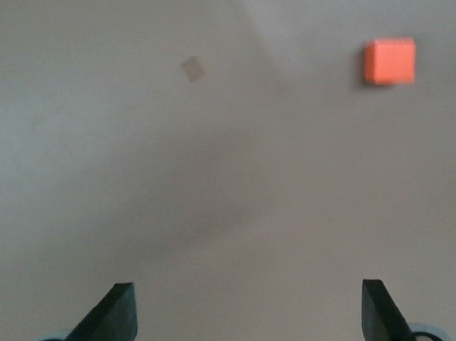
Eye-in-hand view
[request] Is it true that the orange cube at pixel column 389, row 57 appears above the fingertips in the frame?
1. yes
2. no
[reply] 1.
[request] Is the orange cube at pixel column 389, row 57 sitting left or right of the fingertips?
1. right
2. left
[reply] 1.
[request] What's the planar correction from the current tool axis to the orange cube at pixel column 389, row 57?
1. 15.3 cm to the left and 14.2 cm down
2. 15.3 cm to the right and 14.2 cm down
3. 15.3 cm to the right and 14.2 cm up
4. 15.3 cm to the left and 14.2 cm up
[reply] 3.
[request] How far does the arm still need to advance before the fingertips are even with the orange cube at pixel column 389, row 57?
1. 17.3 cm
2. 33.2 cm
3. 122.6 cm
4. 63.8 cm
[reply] 2.
